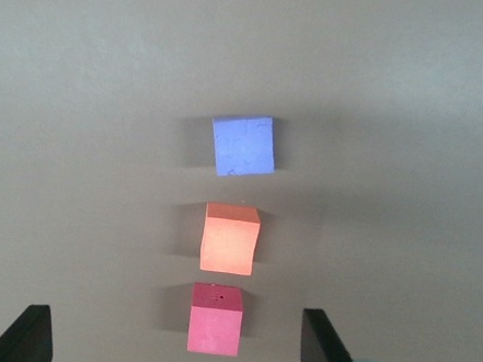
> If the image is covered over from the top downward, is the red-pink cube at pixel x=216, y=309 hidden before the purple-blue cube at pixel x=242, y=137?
no
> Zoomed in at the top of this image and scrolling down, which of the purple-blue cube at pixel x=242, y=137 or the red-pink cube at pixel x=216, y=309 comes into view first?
the purple-blue cube
